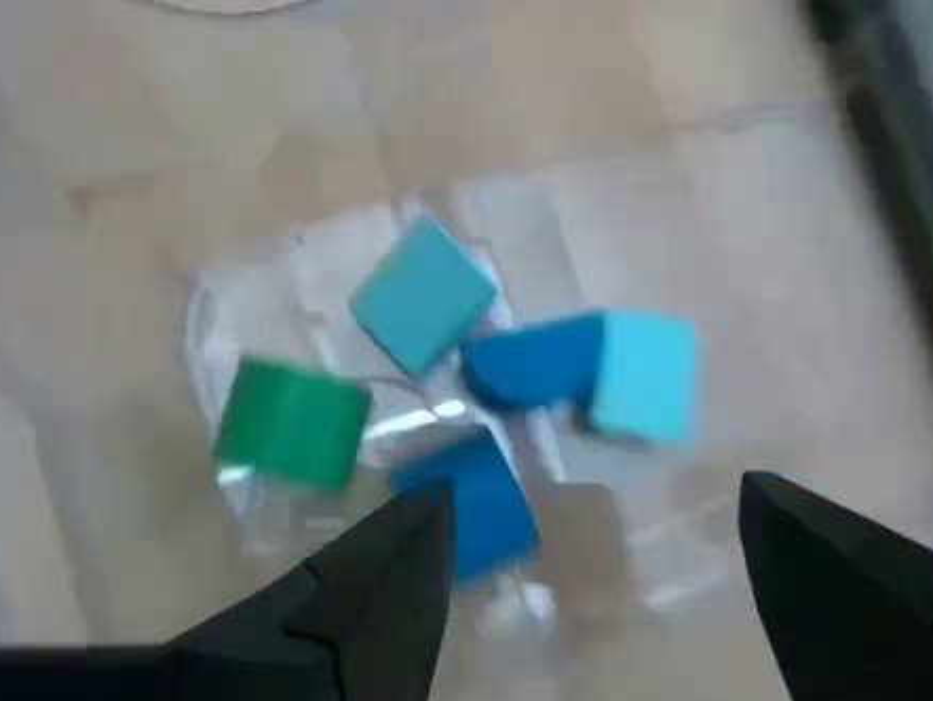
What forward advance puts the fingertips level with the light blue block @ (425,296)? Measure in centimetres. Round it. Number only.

9

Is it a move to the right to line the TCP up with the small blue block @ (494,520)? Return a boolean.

False

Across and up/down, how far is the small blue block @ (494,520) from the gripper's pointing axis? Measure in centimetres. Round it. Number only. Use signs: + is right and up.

[-2, -4]

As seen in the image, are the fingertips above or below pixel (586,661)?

Above

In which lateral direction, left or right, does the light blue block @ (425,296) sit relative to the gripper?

left

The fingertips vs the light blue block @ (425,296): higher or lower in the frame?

Lower

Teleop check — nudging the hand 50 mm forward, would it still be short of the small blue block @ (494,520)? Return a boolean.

True

